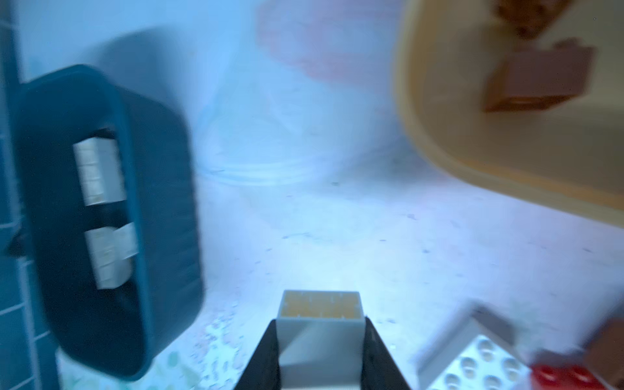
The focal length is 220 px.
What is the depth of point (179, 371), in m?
0.260
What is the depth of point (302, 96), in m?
0.182
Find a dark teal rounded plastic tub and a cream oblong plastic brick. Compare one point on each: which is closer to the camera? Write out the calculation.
Dark teal rounded plastic tub: at (111, 328), depth ≈ 23.5 cm
Cream oblong plastic brick: at (319, 321), depth ≈ 7.3 cm
Depths: 7.3 < 23.5
Answer: cream oblong plastic brick
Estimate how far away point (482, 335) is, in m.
0.142
